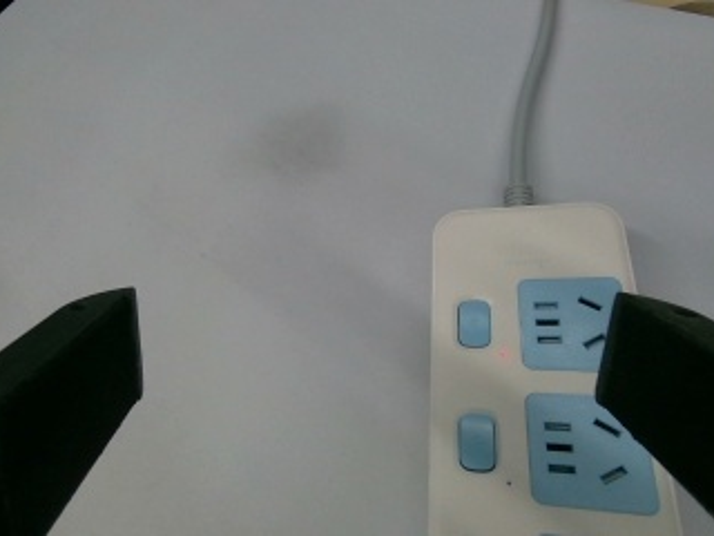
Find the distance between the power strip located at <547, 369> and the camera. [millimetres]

About 169 millimetres.

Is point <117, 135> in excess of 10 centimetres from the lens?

Yes

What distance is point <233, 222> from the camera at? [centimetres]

26.7 centimetres.

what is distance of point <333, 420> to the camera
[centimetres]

Somewhere near 20.5 centimetres.

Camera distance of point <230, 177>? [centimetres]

It's 28.2 centimetres away.

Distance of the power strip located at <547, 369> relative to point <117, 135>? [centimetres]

30.9 centimetres or so.

